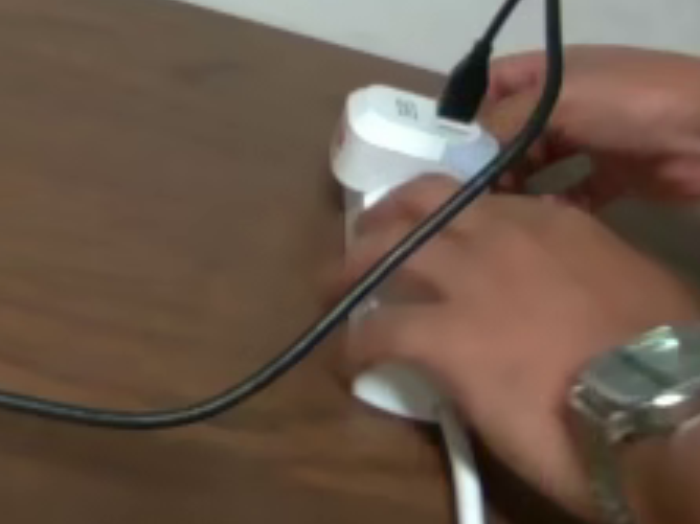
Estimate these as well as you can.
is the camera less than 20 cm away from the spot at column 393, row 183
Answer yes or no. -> no
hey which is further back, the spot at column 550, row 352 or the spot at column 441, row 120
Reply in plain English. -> Comparing the spot at column 441, row 120 and the spot at column 550, row 352, the more distant object is the spot at column 441, row 120.
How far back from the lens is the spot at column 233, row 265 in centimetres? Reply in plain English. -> The estimated depth of the spot at column 233, row 265 from the camera is 40.6 cm.
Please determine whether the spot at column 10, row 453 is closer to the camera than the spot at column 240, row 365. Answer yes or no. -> yes
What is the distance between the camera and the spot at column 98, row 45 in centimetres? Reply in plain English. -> The camera is separated from the spot at column 98, row 45 by 51.4 cm.
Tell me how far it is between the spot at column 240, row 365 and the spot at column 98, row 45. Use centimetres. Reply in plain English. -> The 3D distance between the spot at column 240, row 365 and the spot at column 98, row 45 comes to 23.3 cm.
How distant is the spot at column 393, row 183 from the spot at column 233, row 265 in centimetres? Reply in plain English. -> Going straight from the spot at column 233, row 265 to the spot at column 393, row 183 covers 7.3 cm.
